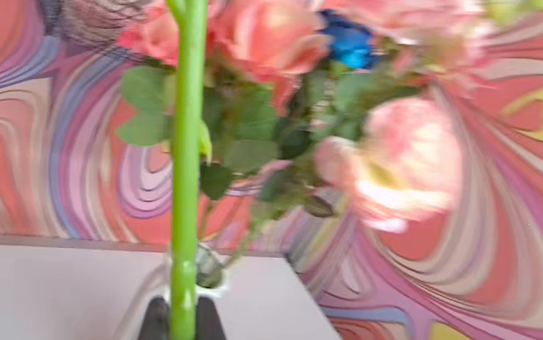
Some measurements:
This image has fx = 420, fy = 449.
Prompt: Check whether the distance from the camera to point (x=542, y=82) exceeds 34 centimetres. Return a boolean.
Response: True

Prompt: Point (x=296, y=70) is less than 66 centimetres from camera, true? Return a boolean.
Response: True

Prompt: i need the depth for point (x=147, y=162)
Spell it out.
Response: Seventy-four centimetres

Prompt: distance between point (x=285, y=147) and point (x=147, y=162)? Spell it out.
Response: Forty-two centimetres

Prompt: How far is point (x=296, y=70) to point (x=542, y=82)? Spell it out.
Response: Sixty-nine centimetres

Prompt: Please compute the straight-line distance between point (x=361, y=188) and point (x=427, y=270). Spell it out.
Response: Seventy-two centimetres

Prompt: Given point (x=427, y=270) and point (x=285, y=147), return the one closer to the camera.
Response: Point (x=285, y=147)

